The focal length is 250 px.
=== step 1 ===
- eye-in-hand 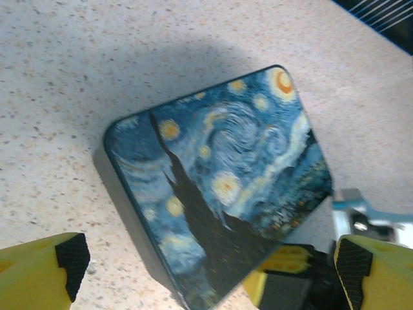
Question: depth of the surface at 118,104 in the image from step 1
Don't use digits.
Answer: two hundred twenty-one millimetres

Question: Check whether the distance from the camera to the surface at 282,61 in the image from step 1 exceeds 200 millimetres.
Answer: yes

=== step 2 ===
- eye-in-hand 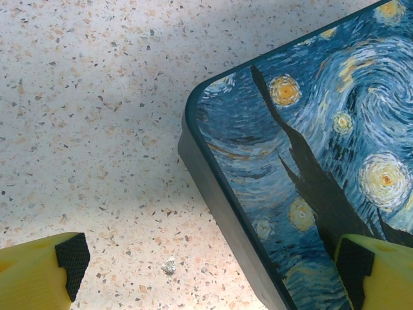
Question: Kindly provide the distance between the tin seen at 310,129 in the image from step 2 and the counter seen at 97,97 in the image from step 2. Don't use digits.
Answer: one hundred twenty-seven millimetres

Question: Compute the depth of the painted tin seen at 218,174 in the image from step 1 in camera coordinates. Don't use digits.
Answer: one hundred seventy-one millimetres

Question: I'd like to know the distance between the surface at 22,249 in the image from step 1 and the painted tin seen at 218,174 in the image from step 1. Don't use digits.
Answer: one hundred sixteen millimetres

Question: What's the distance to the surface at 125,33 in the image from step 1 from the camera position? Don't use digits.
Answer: two hundred thirty-six millimetres

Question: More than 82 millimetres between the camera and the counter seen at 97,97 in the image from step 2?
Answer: yes

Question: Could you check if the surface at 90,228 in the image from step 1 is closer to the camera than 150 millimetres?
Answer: no

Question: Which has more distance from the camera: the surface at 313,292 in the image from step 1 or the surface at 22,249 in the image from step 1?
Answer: the surface at 313,292 in the image from step 1

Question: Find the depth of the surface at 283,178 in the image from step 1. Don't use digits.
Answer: two hundred one millimetres

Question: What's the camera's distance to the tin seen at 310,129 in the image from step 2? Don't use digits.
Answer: ninety-eight millimetres

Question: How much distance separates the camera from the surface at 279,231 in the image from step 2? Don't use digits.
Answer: ninety millimetres

